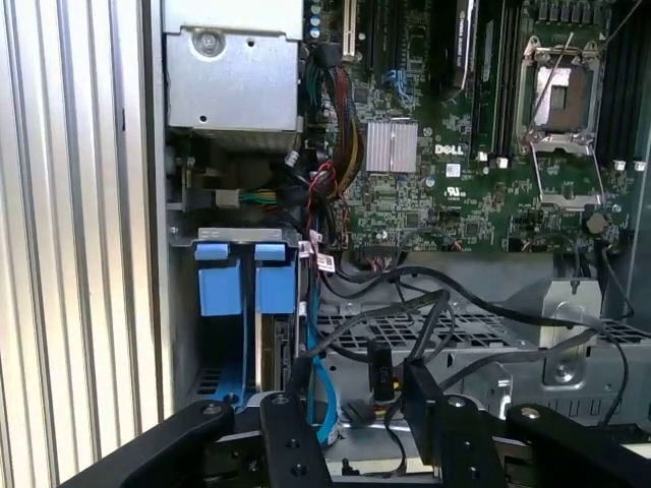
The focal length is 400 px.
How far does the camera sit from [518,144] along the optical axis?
36.3 centimetres

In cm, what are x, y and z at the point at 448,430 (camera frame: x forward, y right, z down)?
(9.7, 3.0, 4.4)

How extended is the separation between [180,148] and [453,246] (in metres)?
0.252

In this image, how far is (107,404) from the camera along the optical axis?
1.209 ft

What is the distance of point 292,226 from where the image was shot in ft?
1.019

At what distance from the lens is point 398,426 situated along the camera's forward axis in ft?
0.882

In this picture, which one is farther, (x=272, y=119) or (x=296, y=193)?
(x=296, y=193)

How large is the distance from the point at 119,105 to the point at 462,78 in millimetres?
277

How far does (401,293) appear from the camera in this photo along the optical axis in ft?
1.232

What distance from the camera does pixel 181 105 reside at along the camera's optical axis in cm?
19.2

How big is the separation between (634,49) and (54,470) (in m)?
0.656

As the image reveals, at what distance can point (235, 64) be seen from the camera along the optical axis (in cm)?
19.2

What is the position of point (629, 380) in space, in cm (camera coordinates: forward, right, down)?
(32.1, 24.5, 10.6)

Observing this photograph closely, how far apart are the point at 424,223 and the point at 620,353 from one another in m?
0.187

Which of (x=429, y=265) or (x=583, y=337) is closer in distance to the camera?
(x=583, y=337)

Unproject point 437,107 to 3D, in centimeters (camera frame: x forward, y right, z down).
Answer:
(35.0, 9.9, -12.4)

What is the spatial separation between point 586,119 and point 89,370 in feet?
1.675

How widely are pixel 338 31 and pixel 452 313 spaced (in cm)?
26.5

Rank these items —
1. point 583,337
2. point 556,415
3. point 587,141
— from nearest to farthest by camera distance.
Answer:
point 556,415, point 583,337, point 587,141

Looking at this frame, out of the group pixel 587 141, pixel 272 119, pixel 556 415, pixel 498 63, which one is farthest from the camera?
pixel 587 141

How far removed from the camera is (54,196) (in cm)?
33.8

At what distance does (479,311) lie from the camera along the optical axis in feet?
1.276

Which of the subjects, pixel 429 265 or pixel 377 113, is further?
pixel 429 265
